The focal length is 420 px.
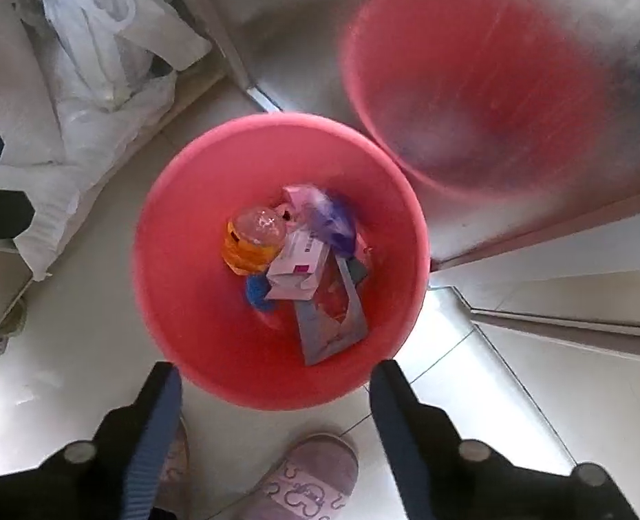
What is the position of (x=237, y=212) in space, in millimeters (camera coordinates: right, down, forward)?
(-73, -43, 367)

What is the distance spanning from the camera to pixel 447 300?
0.47 metres

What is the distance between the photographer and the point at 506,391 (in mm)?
456

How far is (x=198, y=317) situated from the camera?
12.62 inches

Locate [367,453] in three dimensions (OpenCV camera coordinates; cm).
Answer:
(6.2, 23.2, 46.8)

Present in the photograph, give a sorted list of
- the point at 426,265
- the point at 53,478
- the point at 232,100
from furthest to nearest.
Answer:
1. the point at 232,100
2. the point at 426,265
3. the point at 53,478

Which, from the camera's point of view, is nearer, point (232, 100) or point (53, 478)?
point (53, 478)

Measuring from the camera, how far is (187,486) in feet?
1.52

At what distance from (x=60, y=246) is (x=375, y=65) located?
1.214ft

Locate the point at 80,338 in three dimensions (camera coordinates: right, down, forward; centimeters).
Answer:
(-30.8, 10.3, 47.5)

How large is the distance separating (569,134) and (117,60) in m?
0.37

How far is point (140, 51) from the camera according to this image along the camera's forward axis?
0.33 m

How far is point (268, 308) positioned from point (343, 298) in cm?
7.9

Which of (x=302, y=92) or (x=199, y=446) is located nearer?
(x=302, y=92)

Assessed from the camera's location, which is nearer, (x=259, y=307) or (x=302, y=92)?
(x=302, y=92)

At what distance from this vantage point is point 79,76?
338 millimetres

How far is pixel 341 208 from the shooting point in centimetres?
37.5

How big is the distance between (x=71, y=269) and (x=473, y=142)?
1.638ft

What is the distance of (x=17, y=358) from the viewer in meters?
0.48

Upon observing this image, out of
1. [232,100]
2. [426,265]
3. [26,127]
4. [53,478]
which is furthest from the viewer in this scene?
[232,100]

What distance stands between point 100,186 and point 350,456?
1.363ft

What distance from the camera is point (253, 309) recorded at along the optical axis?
1.344 feet

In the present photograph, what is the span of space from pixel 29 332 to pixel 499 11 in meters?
0.62
